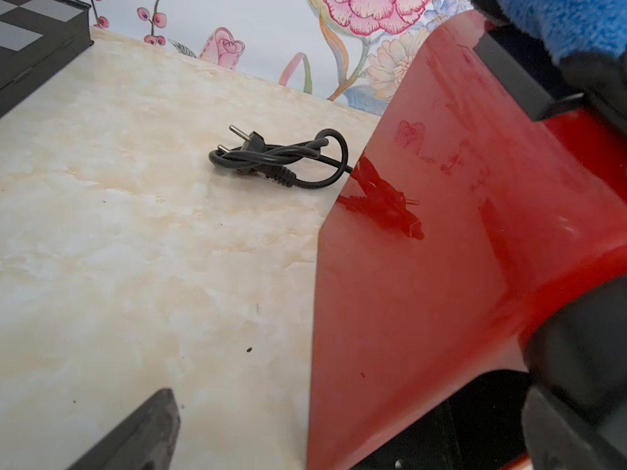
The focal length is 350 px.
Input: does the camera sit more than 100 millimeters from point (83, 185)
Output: yes
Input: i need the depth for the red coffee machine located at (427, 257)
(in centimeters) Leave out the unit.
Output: 13.9
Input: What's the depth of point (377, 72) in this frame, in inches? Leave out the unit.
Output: 19.7
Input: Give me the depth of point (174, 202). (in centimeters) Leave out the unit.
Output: 29.1
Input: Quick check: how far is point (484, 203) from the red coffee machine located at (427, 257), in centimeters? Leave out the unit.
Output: 3.3
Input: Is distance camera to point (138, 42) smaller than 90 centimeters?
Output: yes
